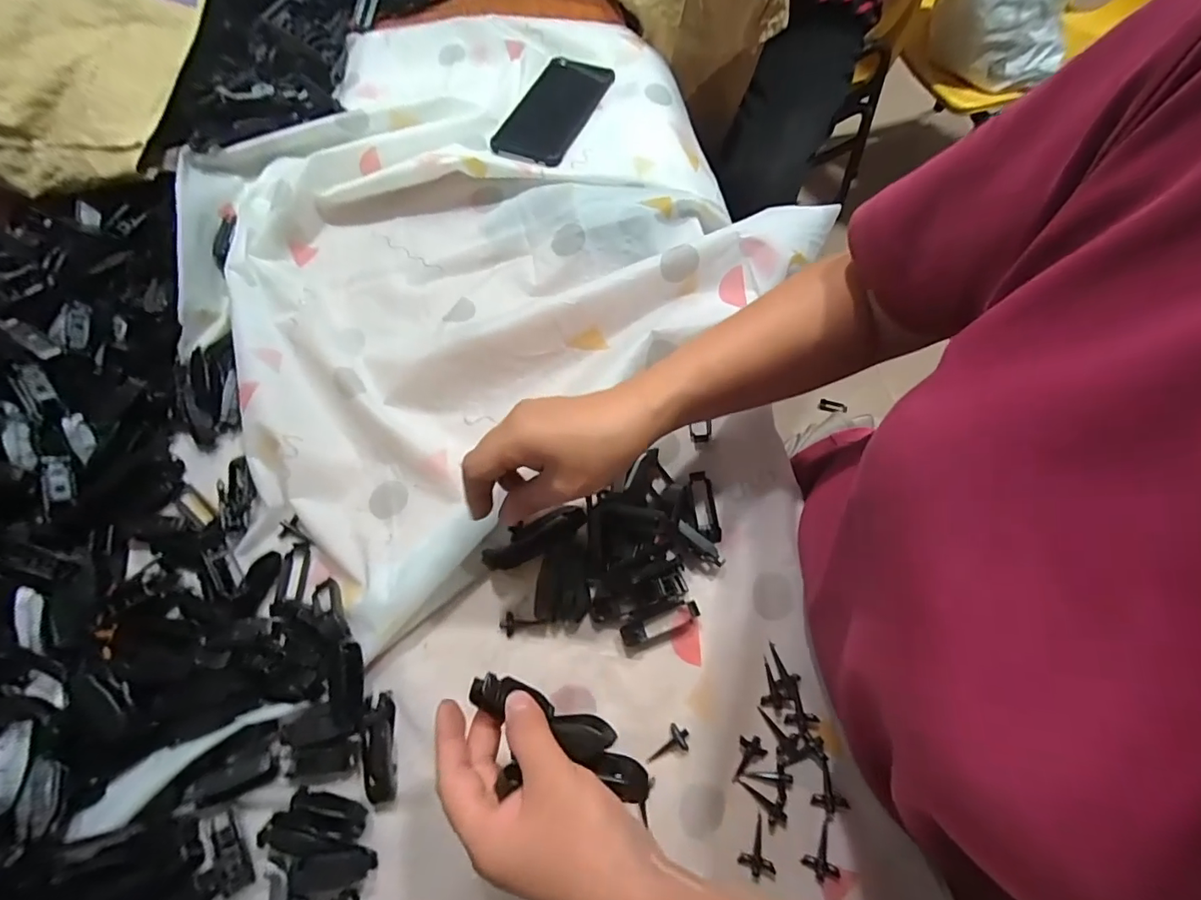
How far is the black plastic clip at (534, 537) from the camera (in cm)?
37.2
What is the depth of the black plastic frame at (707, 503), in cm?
39.5
